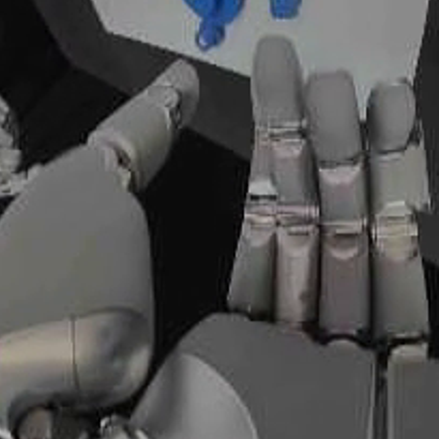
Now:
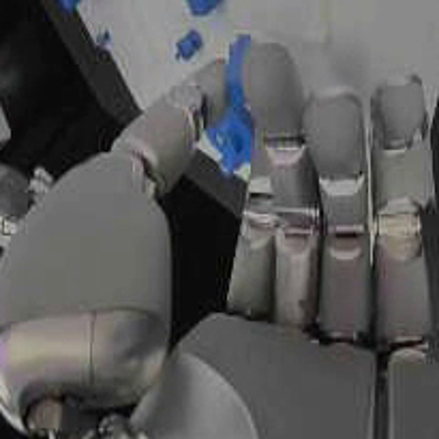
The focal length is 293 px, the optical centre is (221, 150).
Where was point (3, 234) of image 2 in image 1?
out of view
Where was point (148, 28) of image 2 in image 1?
out of view
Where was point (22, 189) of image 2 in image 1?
out of view
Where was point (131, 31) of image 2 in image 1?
out of view
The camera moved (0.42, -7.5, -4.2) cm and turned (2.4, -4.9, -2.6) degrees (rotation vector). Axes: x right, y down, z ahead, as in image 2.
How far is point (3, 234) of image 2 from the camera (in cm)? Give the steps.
Match in image 1: out of view, so can't triangulate
Estimated depth ~ 28.2 cm
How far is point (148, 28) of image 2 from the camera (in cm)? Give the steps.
Match in image 1: out of view, so can't triangulate
Estimated depth ~ 24.9 cm
